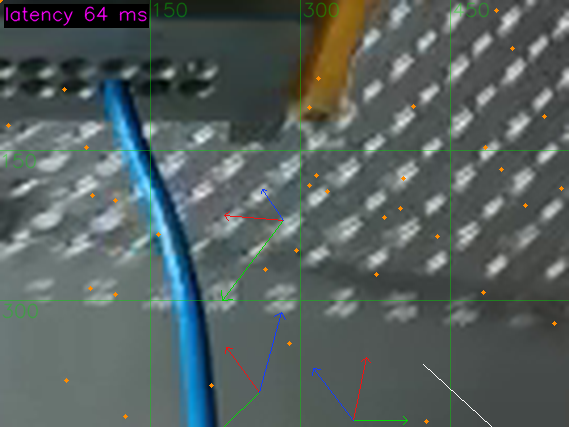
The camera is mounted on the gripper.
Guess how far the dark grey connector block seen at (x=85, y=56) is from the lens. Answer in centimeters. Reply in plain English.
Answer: Roughly 12.0 cm from the viewpoint.
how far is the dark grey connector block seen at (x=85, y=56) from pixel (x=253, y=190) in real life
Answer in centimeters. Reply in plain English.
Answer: Just about 32.3 cm.
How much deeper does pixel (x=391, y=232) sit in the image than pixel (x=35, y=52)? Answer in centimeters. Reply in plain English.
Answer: by 32.6 cm
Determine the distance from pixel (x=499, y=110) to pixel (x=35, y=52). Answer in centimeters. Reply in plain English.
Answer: About 36.0 cm apart.
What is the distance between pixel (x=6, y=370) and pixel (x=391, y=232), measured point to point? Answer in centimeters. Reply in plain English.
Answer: ~14.0 cm
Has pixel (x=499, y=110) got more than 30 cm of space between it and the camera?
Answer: yes
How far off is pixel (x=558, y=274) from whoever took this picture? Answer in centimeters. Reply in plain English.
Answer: Looks like 45.6 cm.
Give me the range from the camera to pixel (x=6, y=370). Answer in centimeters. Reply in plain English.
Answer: Roughly 41.0 cm from the viewpoint.
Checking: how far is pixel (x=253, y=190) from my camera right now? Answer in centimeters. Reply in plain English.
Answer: 44.3 cm, roughly.
